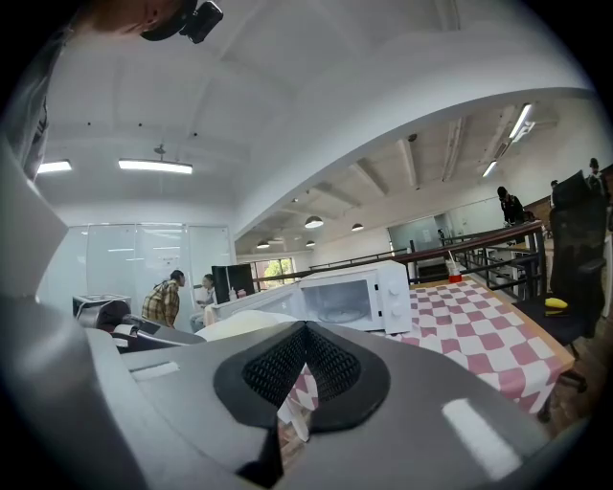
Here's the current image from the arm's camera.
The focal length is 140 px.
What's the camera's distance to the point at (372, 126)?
1.23 m
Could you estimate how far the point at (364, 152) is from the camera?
1.43 m
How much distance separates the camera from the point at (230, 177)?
3.28 m
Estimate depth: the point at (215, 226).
3.09 m
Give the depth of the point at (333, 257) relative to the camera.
5.60 m
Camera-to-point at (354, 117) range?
1.33 m
